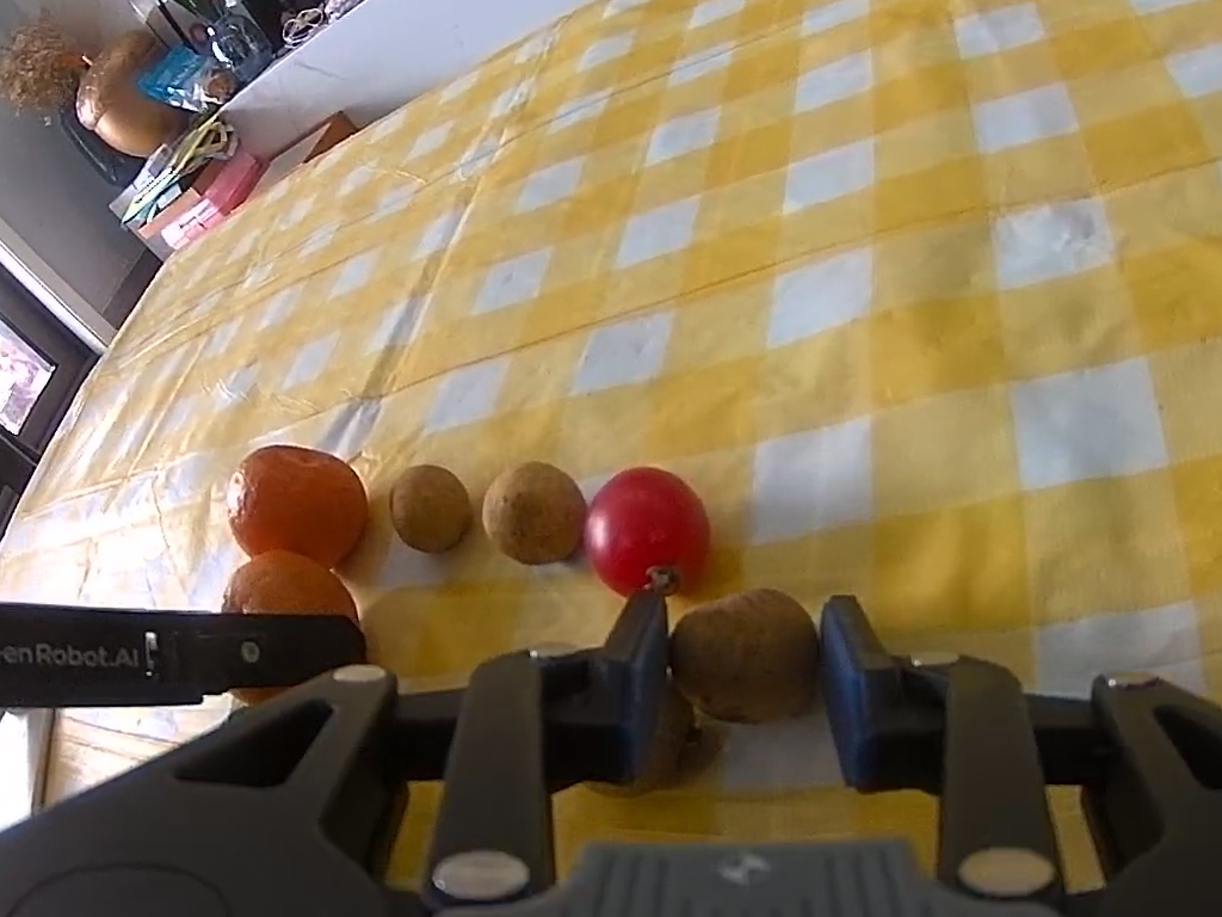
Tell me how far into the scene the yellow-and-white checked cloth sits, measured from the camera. 9.2 inches
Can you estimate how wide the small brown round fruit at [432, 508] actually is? 1.0 inches
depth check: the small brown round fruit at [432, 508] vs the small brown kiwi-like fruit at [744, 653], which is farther the small brown round fruit
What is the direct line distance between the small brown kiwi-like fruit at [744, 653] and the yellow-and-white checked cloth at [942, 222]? 5.6 inches
